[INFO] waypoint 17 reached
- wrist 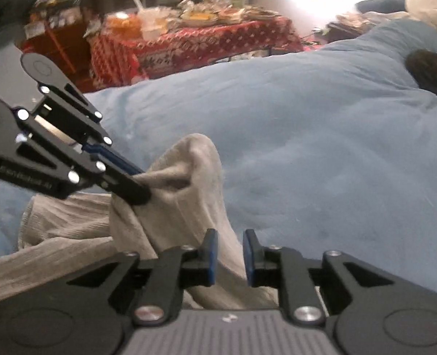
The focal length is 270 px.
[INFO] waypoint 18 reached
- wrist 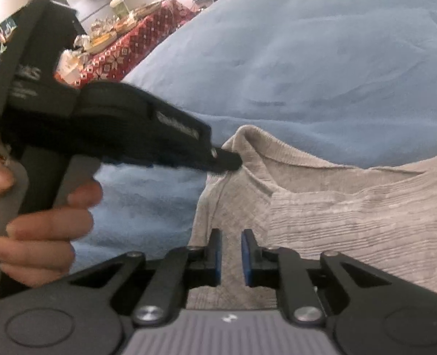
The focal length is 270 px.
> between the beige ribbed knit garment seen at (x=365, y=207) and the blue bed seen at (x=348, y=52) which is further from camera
blue bed
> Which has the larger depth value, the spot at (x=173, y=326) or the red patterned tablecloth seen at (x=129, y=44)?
red patterned tablecloth seen at (x=129, y=44)
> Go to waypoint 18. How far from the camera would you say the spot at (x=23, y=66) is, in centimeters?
9.9
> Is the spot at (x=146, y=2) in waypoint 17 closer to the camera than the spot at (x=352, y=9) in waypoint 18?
nope
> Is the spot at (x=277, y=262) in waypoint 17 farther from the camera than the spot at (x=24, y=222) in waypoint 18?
nope
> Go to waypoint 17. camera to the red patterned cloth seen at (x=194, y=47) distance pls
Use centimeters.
120.6
